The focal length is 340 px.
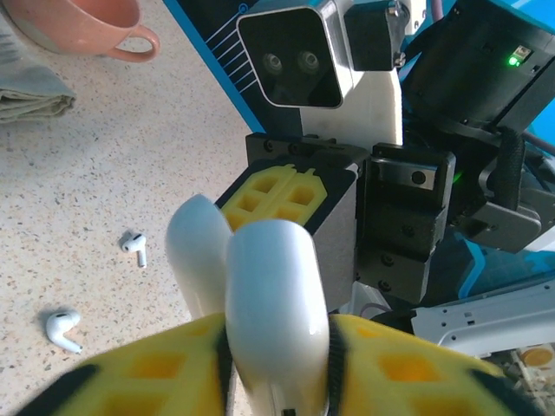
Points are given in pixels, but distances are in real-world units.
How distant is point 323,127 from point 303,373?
0.128 m

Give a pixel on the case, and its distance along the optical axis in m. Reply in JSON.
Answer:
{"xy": [273, 303], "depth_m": 0.065}

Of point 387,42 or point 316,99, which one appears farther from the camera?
point 316,99

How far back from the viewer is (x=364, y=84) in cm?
14.5

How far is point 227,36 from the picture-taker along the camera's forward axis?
0.623 meters

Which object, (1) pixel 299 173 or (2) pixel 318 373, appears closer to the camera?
(2) pixel 318 373

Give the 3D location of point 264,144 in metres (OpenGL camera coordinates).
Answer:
(-0.007, 0.032, -0.173)

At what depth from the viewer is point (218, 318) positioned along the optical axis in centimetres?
8.0

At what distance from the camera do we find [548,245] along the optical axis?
24.6 centimetres

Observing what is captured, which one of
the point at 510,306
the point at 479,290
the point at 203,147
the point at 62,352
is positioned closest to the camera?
the point at 62,352

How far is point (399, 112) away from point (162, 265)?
0.904ft

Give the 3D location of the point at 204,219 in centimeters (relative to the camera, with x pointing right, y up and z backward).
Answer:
(-2.1, -0.3, -9.5)

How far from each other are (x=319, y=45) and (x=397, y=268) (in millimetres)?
99

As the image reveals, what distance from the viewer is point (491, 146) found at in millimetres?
205

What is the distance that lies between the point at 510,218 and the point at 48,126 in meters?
0.373

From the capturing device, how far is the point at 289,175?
0.458ft

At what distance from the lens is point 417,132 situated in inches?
8.04

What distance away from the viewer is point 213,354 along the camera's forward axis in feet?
0.215
